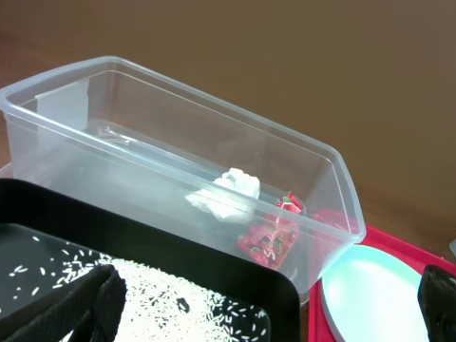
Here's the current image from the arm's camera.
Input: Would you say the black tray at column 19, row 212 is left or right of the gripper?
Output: left
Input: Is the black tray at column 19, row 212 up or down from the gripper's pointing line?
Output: down
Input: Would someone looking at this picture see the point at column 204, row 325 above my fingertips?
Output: no
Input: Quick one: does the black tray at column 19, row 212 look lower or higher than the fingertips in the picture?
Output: higher
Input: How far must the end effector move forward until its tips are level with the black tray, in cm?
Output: 14.2 cm
